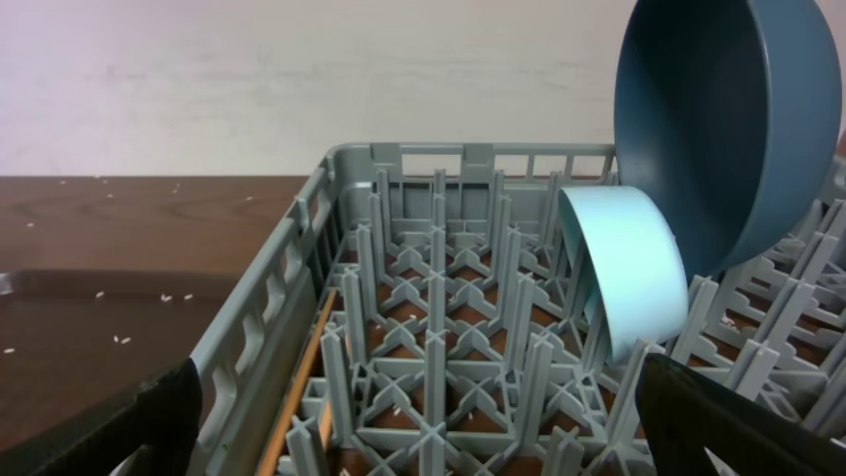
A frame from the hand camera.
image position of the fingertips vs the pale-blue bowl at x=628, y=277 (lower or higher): lower
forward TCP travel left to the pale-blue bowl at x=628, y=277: 0.12m
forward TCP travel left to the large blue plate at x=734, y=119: 0.22m
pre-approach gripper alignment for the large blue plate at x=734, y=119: right: 0.21m, up: 0.02m
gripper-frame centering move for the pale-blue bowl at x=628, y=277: right: 0.11m, down: 0.04m
